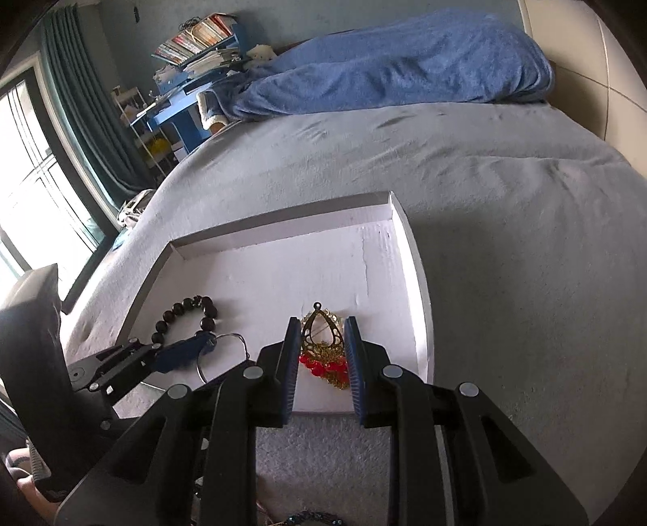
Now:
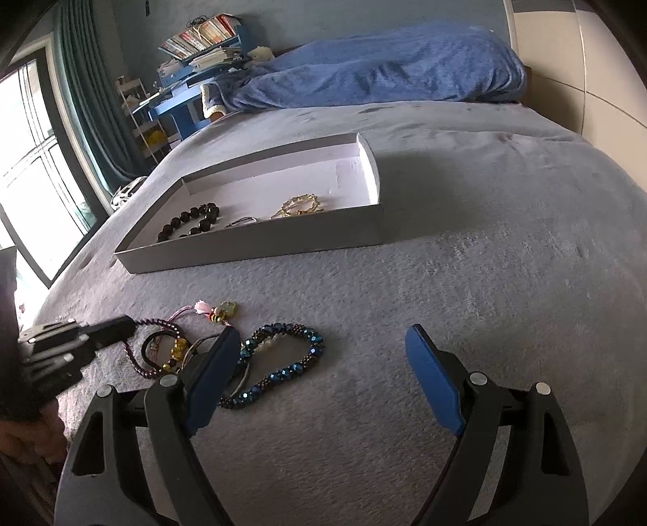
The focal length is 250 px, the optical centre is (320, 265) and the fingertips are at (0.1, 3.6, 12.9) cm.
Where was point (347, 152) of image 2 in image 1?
[375, 214]
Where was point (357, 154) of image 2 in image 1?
[388, 217]
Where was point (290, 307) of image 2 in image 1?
[318, 491]
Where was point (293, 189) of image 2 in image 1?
[309, 284]
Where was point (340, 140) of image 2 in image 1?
[365, 201]
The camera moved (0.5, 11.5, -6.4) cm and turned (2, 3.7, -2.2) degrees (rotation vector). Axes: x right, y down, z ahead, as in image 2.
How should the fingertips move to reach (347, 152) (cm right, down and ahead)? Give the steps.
Match in image 1: (375, 214)
Lens distortion: too large to triangulate
Estimated depth ≈ 31.3 cm
Right of the camera ≈ 3.8 cm
Down from the camera ≈ -15.3 cm
Offset = (right, down, depth) − fingertips = (3.8, -15.3, 31.3) − (0.1, 3.6, 12.9) = (3.7, -18.9, 18.4) cm
If I closed now, would that point be between the fingertips? no
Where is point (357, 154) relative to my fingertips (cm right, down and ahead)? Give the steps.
Match in image 1: (388, 217)
Lens distortion: too large to triangulate
Estimated depth ≈ 31.3 cm
Right of the camera ≈ 5.0 cm
Down from the camera ≈ -15.1 cm
Offset = (right, down, depth) − fingertips = (5.0, -15.1, 31.3) − (0.1, 3.6, 12.9) = (4.9, -18.7, 18.4) cm
If I closed now, would that point be between the fingertips? no
